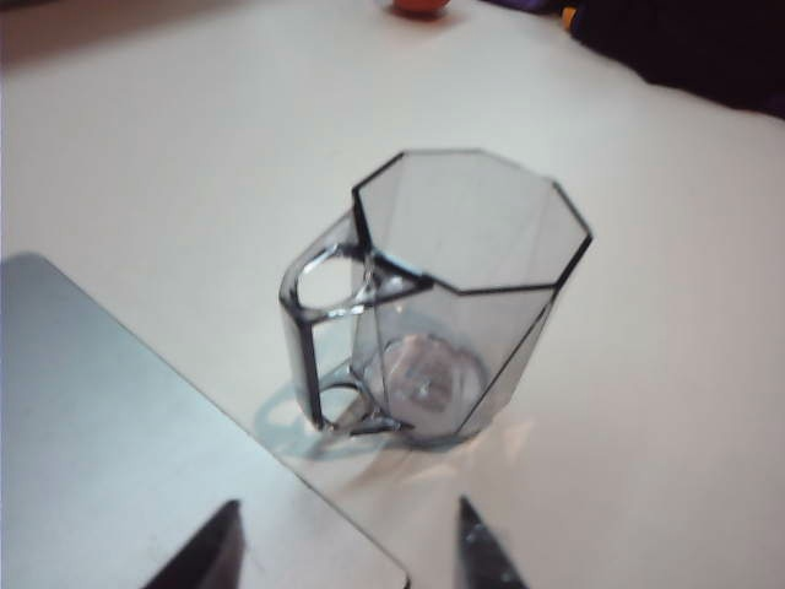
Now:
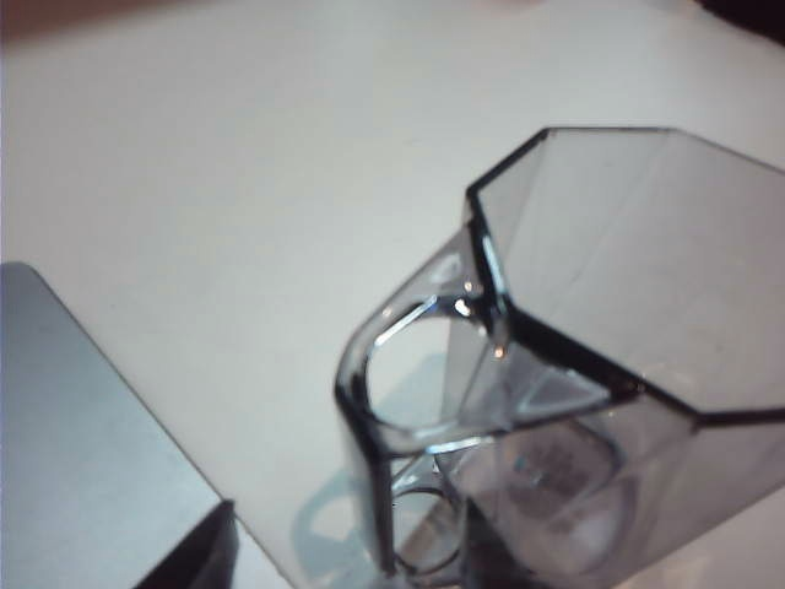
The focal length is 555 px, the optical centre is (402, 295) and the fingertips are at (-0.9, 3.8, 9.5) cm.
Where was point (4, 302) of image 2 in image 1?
[22, 283]
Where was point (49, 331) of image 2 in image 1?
[66, 303]
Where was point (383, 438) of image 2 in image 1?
[306, 315]
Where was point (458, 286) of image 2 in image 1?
[347, 239]
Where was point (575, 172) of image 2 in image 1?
[424, 177]
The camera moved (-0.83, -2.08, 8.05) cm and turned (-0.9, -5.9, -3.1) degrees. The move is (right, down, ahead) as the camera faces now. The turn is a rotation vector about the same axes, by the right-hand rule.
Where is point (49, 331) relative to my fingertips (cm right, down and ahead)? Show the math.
Same point in image 1: (66, 303)
Lens distortion: small
Corrected for the turn = (66, 303) rotated by (0.9, 5.9, 3.1) degrees = (140, 278)
Parallax in x = 140 − 49 = 91 px
Pixels from centre = 140 − 402 = -262 px
Depth = (focal length × move right − pixels from centre × move ahead) / parallax = (555 × (-0.83) − (-262) × 8.05) / 91 = (-460.65 − (-2109.1)) / 91 = 1648.45 / 91 = 18.1 cm
Right of the camera = (x − centre x) × depth / focal length = (49 − 402) × 18.1 / 555 = -11.5 cm
Down from the camera = (y − centre y) × depth / focal length = (331 − 295) × 18.1 / 555 = 1.2 cm
Offset = (right, down, depth) − fingertips = (-11.5, 1.2, 18.1) − (-0.9, 3.8, 9.5) = (-10.6, -2.6, 8.6) cm
Is that point where the fingertips would close? no
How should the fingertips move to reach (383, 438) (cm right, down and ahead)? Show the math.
Same point in image 1: (306, 315)
Lens distortion: small
Corrected for the turn = (306, 315) rotated by (0.9, 5.9, 3.1) degrees = (363, 302)
Parallax in y = 302 − 438 = -136 px
Pixels from centre = 302 − 295 = 7 px
Depth = (focal length × move down − pixels from centre × move ahead) / parallax = (555 × (-2.08) − 7 × 8.05) / (-136) = (-1154.4 − 56.35) / (-136) = -1210.75 / (-136) = 8.9 cm
Right of the camera = (x − centre x) × depth / focal length = (383 − 402) × 8.9 / 555 = -0.3 cm
Down from the camera = (y − centre y) × depth / focal length = (438 − 295) × 8.9 / 555 = 2.3 cm
Offset = (right, down, depth) − fingertips = (-0.3, 2.3, 8.9) − (-0.9, 3.8, 9.5) = (0.6, -1.5, -0.6) cm
Is that point where the fingertips would close? maybe
